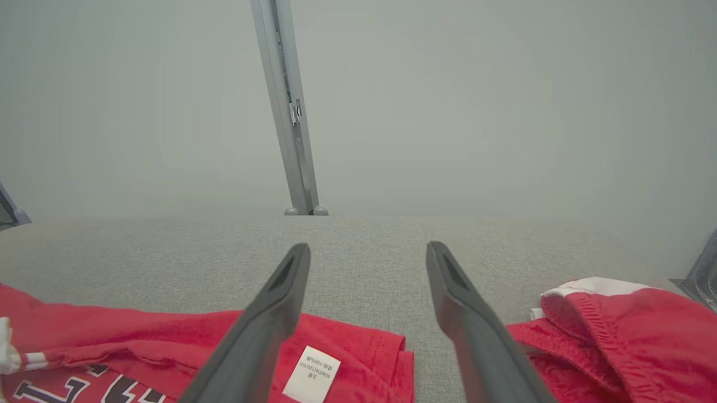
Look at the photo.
### 300 mm: is the bunched red cloth at column 622, row 336 farther than that from the camera? Yes or no?
no

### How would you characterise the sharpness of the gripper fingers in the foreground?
Somewhat blurred

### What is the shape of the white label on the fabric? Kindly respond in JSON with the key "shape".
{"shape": "rectangular"}

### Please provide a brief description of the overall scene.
Two dark gripper fingers extend over a grey, textured surface with red fabric lying on the left and right. The fabric on the left bears dark lettering with white edging and a small white label. A metallic upright post stands in front of a plain, pale background.

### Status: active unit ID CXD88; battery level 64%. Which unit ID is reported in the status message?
CXD88

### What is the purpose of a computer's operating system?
An operating system manages a computer's hardware and provides services for the programs that run on it.

